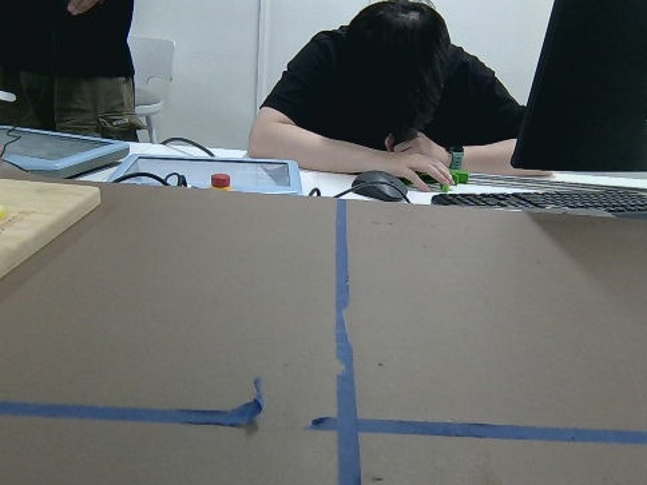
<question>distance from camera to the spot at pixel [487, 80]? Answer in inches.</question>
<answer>50.9</answer>
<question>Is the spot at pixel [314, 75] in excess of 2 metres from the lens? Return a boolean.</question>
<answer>false</answer>
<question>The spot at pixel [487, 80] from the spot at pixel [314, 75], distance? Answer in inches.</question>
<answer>14.5</answer>
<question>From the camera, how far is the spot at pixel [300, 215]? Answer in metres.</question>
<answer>0.618</answer>
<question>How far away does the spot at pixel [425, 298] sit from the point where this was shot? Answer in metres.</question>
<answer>0.454</answer>
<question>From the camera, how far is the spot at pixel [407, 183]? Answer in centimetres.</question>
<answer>115.5</answer>
